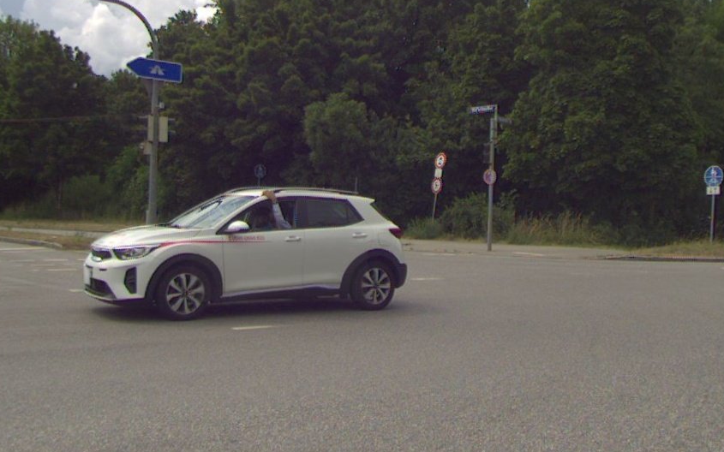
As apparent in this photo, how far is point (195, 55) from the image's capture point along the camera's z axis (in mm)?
41371

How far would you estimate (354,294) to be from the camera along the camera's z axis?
1142 cm

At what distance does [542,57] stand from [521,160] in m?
3.88

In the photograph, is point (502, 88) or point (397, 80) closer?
point (502, 88)

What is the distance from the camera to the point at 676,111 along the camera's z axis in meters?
30.8

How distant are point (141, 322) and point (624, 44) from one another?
26014 millimetres

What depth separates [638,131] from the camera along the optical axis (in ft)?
101

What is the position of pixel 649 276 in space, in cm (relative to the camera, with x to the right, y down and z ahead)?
(504, 84, 1524)

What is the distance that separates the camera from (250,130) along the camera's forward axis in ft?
127

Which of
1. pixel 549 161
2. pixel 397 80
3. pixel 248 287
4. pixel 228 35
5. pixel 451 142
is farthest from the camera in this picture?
pixel 397 80

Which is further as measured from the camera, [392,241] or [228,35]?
[228,35]

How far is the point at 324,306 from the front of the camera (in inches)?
402

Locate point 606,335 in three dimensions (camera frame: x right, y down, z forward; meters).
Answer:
(2.46, 1.06, 8.78)

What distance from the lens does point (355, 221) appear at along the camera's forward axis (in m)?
10.9

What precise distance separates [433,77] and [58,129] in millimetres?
27490

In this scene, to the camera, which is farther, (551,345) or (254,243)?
(254,243)

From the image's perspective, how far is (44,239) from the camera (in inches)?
867

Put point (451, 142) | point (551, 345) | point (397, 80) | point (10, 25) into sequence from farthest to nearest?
point (10, 25)
point (397, 80)
point (451, 142)
point (551, 345)

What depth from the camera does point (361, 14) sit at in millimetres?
46447

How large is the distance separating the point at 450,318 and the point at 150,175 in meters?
45.3

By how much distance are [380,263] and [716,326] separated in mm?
3917

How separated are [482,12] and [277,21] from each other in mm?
10249

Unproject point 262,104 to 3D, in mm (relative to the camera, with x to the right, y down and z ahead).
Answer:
(-4542, -5330, 37942)
